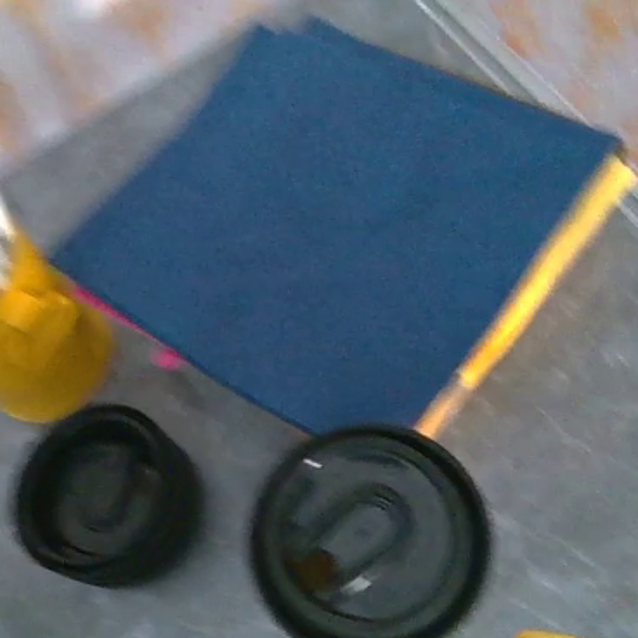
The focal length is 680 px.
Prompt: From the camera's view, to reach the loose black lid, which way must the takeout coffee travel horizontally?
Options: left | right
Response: left

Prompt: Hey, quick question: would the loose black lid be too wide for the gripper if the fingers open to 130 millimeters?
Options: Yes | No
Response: No

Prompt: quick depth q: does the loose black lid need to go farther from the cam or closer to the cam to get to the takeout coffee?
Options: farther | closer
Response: closer

